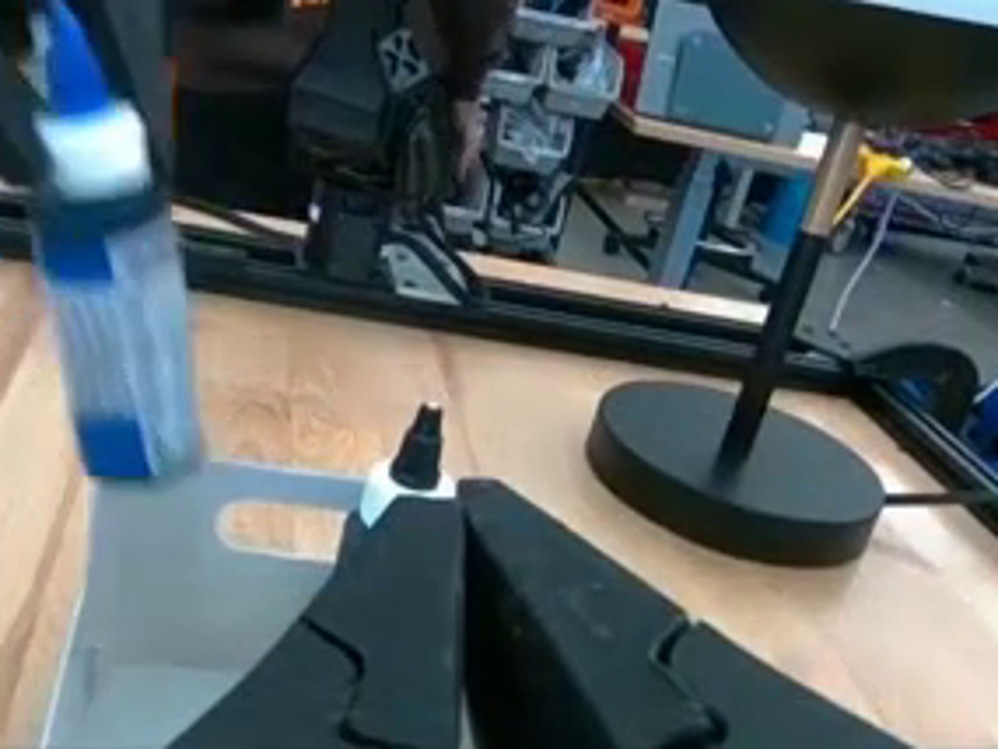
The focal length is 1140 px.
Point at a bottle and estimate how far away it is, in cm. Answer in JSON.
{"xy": [110, 264], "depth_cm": 26.2}
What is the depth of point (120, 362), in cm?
27.0
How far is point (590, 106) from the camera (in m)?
2.20
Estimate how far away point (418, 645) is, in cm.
7.1
